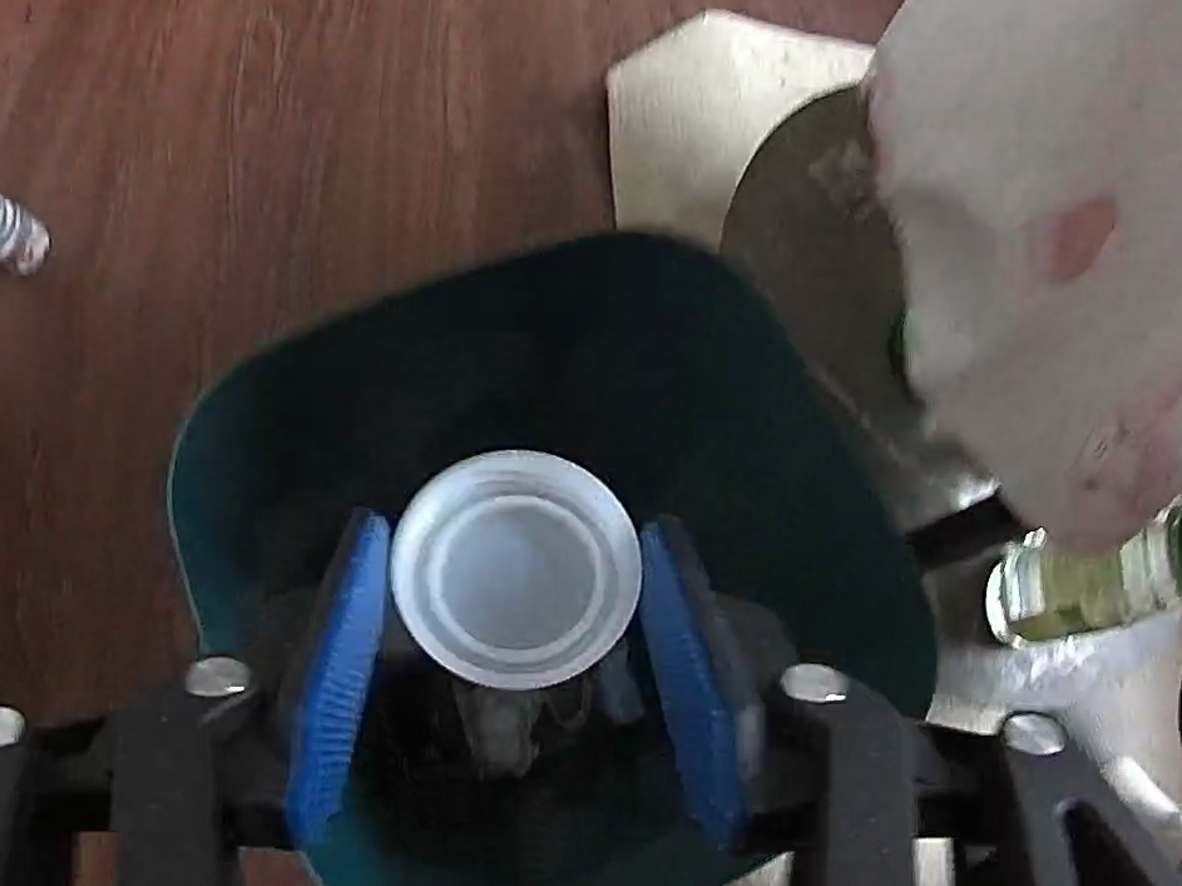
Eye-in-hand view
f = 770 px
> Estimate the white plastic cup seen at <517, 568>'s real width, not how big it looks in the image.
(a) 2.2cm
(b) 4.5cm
(b)
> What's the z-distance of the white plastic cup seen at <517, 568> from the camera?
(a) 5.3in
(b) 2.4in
(a)
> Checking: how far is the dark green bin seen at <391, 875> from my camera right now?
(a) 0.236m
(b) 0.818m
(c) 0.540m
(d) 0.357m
(a)
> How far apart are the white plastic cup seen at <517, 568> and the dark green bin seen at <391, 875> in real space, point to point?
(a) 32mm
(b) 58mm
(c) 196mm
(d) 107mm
(c)
